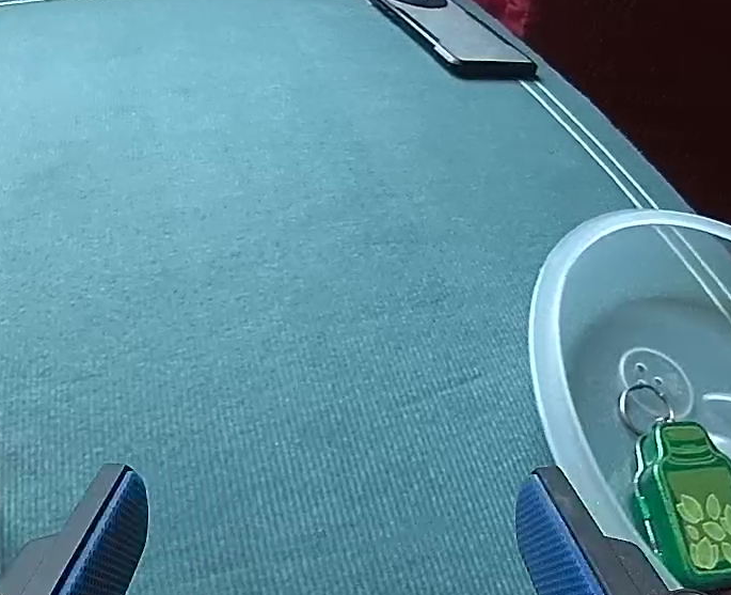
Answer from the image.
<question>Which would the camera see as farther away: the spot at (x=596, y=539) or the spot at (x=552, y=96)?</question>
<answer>The spot at (x=552, y=96), by depth.</answer>
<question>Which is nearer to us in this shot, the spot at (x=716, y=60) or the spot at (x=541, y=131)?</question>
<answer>It's the spot at (x=541, y=131).</answer>
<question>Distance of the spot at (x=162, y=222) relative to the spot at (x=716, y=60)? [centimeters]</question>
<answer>My estimate is 60 cm.</answer>
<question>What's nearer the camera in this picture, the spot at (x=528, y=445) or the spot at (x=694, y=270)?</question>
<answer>Closer: the spot at (x=528, y=445)</answer>
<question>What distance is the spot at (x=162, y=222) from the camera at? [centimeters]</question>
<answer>27 cm, roughly.</answer>
